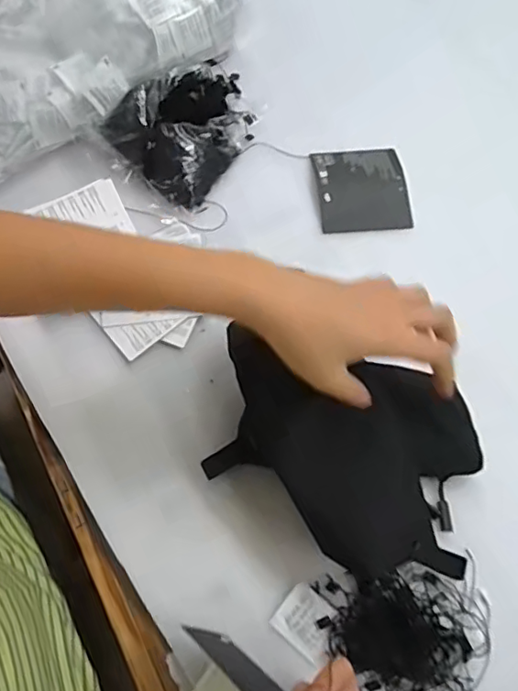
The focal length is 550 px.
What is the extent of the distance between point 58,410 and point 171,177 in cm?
25.1

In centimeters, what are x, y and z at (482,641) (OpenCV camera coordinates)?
(15.6, 21.1, 42.6)

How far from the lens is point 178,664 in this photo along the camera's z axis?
40.9cm

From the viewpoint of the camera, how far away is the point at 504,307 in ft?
2.865

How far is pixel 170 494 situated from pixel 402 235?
601 mm

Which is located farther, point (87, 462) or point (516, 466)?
point (516, 466)

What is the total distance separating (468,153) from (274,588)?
0.702m

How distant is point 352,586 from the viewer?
0.437 metres

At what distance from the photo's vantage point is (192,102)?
53.9 centimetres

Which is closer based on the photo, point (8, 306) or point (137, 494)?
point (8, 306)

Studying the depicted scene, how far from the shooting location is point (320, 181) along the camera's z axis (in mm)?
575

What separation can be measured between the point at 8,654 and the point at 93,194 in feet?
1.275

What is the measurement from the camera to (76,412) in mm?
450

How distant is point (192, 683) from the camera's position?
1.306ft

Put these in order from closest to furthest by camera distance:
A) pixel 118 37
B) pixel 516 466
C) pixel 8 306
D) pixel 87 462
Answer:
pixel 8 306
pixel 87 462
pixel 118 37
pixel 516 466

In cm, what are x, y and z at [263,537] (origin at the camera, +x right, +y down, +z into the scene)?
(0.0, 15.3, 45.2)

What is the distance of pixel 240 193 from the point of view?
563mm

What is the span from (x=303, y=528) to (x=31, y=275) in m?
0.289

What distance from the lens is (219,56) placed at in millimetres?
619

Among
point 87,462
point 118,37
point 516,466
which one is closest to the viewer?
point 87,462

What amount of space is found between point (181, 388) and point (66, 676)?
0.793 ft

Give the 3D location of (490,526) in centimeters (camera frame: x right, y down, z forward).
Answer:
(30.2, 24.2, 79.9)

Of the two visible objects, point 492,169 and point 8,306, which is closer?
point 8,306
